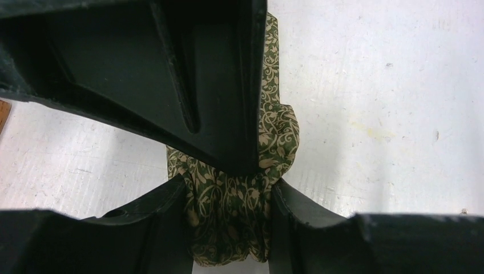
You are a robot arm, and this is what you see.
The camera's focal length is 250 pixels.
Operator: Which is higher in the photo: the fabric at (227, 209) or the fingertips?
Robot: In the photo, the fingertips appear higher than the fabric at (227, 209).
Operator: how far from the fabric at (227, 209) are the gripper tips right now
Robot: Looks like 3.8 cm.
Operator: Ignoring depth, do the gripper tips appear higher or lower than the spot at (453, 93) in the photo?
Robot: In the photo, the gripper tips appear lower than the spot at (453, 93).
